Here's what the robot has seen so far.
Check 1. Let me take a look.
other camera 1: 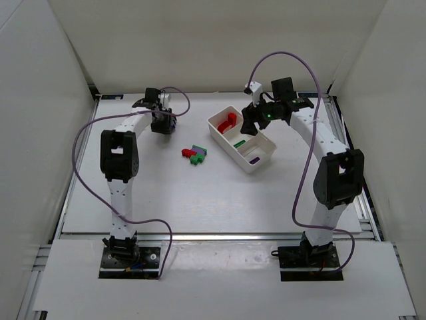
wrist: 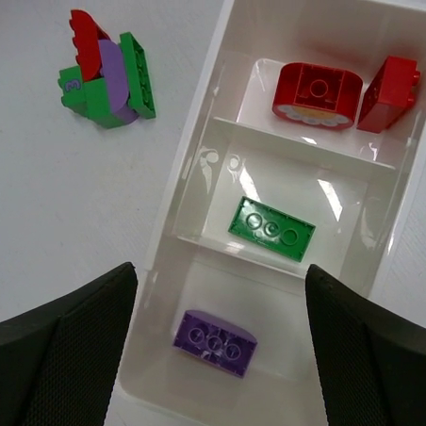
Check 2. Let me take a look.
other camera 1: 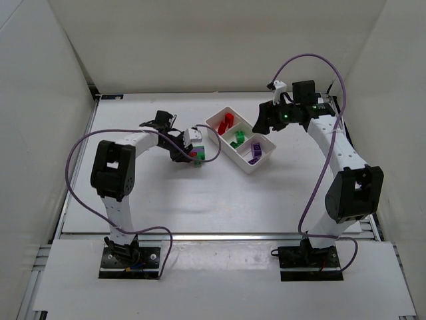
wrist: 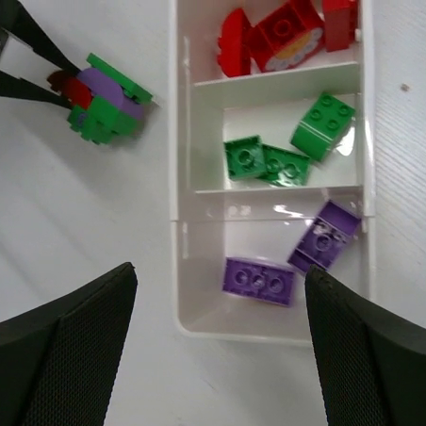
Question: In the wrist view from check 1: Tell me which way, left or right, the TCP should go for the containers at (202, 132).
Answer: left

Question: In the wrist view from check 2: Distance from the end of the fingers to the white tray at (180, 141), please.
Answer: 15.8 cm

